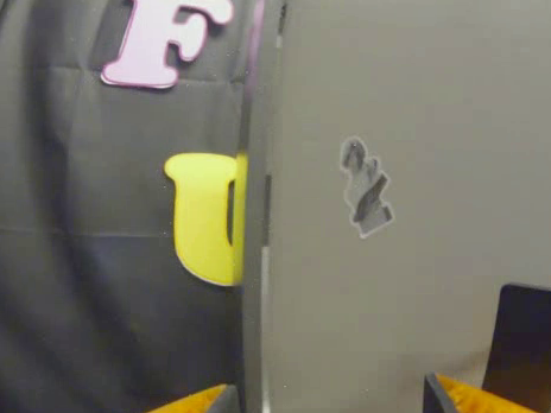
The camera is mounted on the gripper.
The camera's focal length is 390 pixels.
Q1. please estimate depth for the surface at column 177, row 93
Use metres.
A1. That's 0.781 m.

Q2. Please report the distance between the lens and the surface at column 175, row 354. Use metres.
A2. Close to 0.772 m.

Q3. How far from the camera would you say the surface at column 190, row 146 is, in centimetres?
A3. That's 78.8 cm.

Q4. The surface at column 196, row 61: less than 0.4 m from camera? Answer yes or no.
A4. No

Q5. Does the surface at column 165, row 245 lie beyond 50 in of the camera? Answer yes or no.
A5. No

